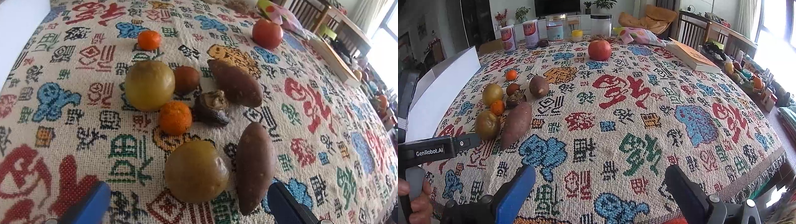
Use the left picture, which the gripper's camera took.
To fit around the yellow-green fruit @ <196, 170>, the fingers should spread 1.7 in.
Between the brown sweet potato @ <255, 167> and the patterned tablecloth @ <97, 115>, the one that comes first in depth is the brown sweet potato.
